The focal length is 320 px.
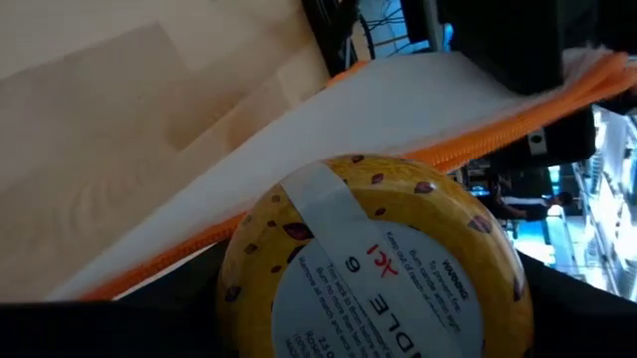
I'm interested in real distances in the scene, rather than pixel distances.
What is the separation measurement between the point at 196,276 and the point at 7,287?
162 millimetres

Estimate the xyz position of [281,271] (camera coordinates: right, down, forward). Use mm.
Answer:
(-8, 17, 61)

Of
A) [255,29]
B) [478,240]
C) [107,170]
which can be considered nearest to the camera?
[478,240]

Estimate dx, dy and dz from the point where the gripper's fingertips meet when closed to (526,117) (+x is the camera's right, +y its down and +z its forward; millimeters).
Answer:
(64, -41, 8)

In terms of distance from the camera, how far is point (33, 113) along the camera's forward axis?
0.17 metres

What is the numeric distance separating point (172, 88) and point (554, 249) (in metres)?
4.76

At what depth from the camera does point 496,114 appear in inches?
4.90

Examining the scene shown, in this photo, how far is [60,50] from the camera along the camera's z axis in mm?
185

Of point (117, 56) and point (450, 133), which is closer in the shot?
point (450, 133)

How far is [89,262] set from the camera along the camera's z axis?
18.9 cm

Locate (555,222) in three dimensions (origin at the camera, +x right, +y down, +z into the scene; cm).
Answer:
(286.3, 50.9, 390.2)

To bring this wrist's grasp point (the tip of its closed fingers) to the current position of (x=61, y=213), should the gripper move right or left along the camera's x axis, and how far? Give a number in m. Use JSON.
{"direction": "left", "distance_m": 0.157}

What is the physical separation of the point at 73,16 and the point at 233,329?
0.23 meters

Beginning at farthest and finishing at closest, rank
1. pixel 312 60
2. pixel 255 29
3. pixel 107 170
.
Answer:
pixel 312 60
pixel 255 29
pixel 107 170

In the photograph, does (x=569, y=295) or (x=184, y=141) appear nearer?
(x=569, y=295)

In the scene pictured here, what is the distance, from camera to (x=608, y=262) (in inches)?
140.42

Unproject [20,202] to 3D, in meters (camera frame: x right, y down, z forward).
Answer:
(-0.155, 0.011, 0.165)

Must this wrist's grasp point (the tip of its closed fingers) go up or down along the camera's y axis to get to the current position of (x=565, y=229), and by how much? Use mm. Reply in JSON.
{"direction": "down", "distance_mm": 568}

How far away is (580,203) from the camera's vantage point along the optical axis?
3840 mm

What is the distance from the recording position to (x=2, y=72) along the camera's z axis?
0.16m

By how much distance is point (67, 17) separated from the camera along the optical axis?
19.0 cm

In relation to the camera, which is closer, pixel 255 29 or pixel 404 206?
pixel 404 206

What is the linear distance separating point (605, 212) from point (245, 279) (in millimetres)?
4873

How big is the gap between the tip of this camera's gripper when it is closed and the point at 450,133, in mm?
55

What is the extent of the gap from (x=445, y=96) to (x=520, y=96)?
0.03 m

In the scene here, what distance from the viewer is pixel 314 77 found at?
43.2 cm

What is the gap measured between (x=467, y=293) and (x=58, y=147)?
0.714 feet
